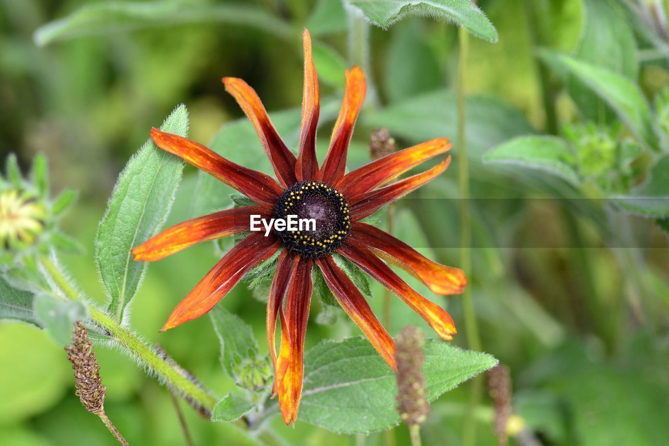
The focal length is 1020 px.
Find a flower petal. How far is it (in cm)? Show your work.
Pixel: (294, 340)
Endpoints: (286, 423), (302, 257)
Span in pixels = √((302 - 286)² + (423 - 257)²) = 167 px
Actual span ≈ 3.8 cm
Depth = focal length × actual span / span in pixels = 1020 × 3.8 / 167 = 23.2 cm
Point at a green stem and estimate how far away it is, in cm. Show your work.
Pixel: (135, 345)
Endpoints: (42, 262), (211, 409)
Span in pixels = √((211 - 42)² + (409 - 262)²) = 224 px
Actual span ≈ 5.3 cm
Depth = focal length × actual span / span in pixels = 1020 × 5.3 / 224 = 24.1 cm
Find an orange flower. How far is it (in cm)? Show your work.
Pixel: (317, 243)
Endpoints: (223, 80), (394, 367)
Span in pixels = √((394 - 223)² + (367 - 80)²) = 334 px
Actual span ≈ 7.9 cm
Depth = focal length × actual span / span in pixels = 1020 × 7.9 / 334 = 24.1 cm
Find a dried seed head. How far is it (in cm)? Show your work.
Pixel: (411, 376)
Endpoints: (410, 326), (413, 424)
Span in pixels = √((413 - 410)² + (424 - 326)²) = 98 px
Actual span ≈ 2.0 cm
Depth = focal length × actual span / span in pixels = 1020 × 2.0 / 98 = 20.8 cm
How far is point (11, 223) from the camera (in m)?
0.207
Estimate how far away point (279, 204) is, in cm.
24.4
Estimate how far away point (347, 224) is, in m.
0.245
